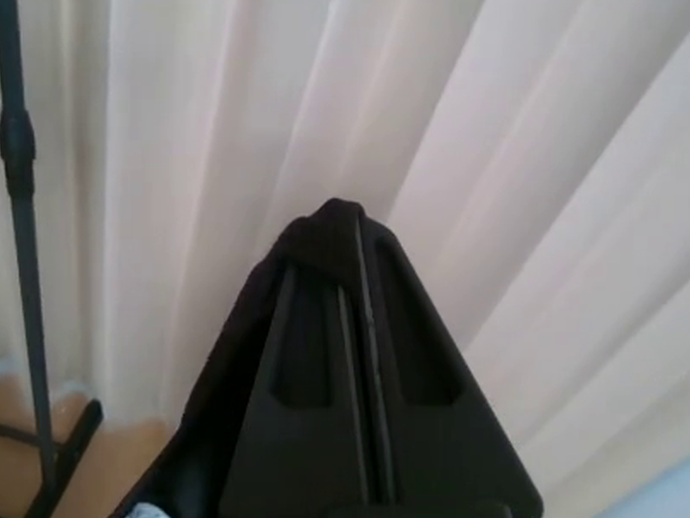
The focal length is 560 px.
- Check whether the distance from the camera to point (687, 60) exceeds 14 inches. Yes or no?
- Yes.
- Which one is deeper in the image, point (496, 274) or point (132, 332)?
- Point (132, 332).
- Of point (484, 178) and point (2, 417), which one is farther from the camera?
- Point (2, 417).
- camera to point (639, 476) distance pls
- 38.2 inches.
- How far back from the lens is point (506, 156)?
- 26.0 inches.
